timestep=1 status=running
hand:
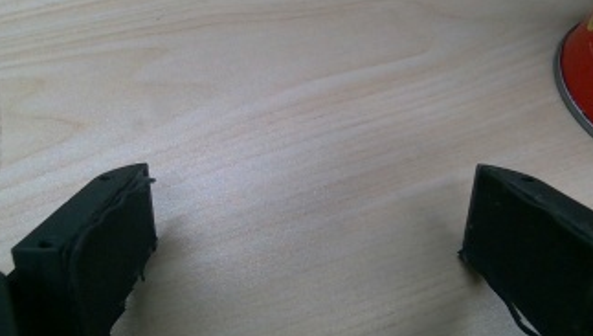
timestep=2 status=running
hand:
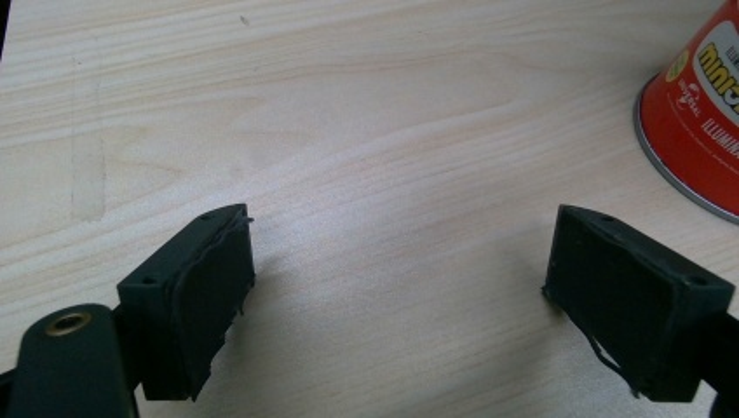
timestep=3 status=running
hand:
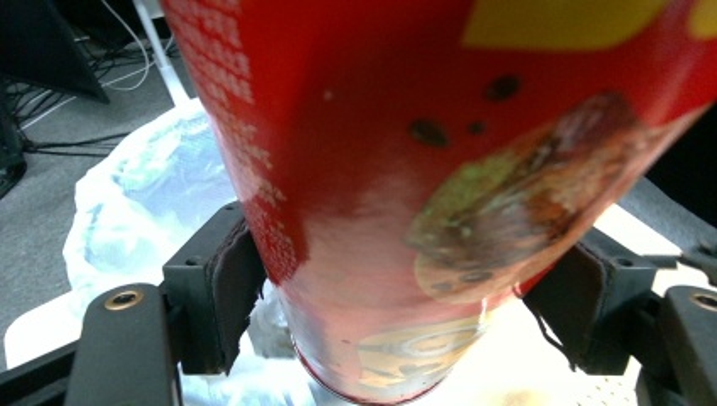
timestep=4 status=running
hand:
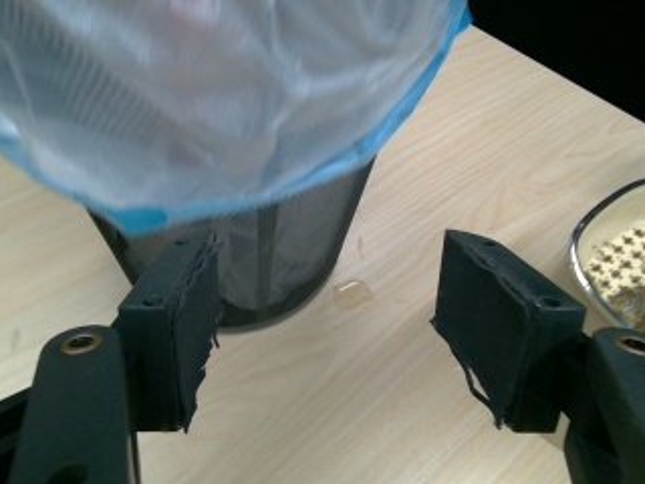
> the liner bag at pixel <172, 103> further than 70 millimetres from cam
yes
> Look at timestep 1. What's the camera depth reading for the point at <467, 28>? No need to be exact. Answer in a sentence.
The z-distance from the camera to the point at <467, 28> is 143 millimetres.
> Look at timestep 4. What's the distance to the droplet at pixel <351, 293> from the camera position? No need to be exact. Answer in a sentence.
The droplet at pixel <351, 293> is at a depth of 365 millimetres.
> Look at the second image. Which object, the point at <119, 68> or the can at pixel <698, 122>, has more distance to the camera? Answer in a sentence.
Between the point at <119, 68> and the can at pixel <698, 122>, the greater distance from the camera belongs to the point at <119, 68>.
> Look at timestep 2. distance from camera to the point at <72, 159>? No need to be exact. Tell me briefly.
The scene depth at the point at <72, 159> is 122 millimetres.
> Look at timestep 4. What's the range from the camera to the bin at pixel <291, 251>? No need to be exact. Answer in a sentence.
The camera sees the bin at pixel <291, 251> at a depth of 268 millimetres.
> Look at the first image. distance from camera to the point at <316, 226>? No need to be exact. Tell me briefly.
The point at <316, 226> sits 106 millimetres from the camera.
